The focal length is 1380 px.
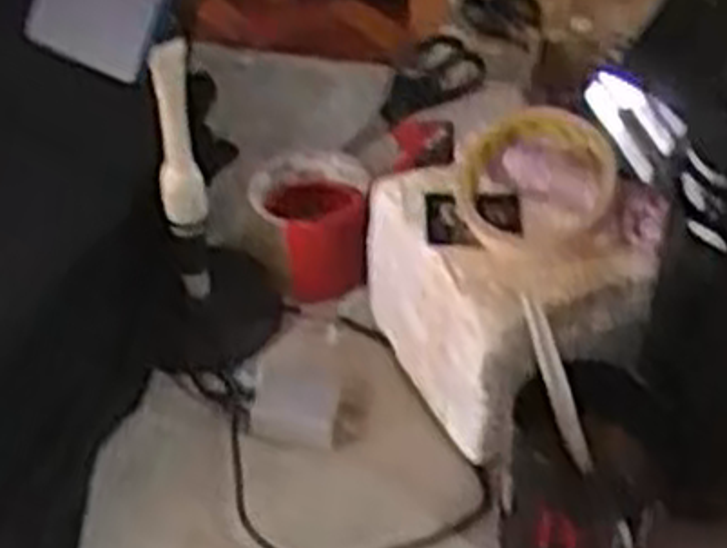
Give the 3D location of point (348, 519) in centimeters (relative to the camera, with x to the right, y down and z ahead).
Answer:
(-0.9, 14.5, 82.8)

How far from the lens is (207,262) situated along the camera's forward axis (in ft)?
3.011

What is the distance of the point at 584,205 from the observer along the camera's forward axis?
791 millimetres

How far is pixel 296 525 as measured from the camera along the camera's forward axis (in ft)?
2.748

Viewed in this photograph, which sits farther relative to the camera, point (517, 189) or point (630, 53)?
point (630, 53)

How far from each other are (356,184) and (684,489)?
13.05 inches

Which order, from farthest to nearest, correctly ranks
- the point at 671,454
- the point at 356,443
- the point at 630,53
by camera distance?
1. the point at 630,53
2. the point at 356,443
3. the point at 671,454

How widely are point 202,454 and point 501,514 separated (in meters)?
0.185

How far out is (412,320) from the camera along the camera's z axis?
0.833m

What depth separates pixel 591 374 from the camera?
0.755 metres

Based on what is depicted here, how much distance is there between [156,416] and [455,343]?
19.6 centimetres

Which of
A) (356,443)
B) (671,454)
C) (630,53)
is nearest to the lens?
(671,454)

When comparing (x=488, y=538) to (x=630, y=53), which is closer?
(x=488, y=538)

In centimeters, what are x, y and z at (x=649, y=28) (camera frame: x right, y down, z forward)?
(21.2, -18.2, 102.9)

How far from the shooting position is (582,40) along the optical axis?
1230 millimetres

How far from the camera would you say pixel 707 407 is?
0.735 m

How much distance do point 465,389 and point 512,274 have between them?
0.069 meters

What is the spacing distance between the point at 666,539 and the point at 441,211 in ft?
0.728

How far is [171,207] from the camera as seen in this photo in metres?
0.846

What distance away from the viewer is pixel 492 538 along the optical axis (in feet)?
2.542

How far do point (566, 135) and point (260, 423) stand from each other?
251 mm

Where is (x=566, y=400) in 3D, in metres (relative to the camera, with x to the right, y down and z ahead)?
(0.106, 0.065, 0.737)

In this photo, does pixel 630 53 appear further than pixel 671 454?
Yes
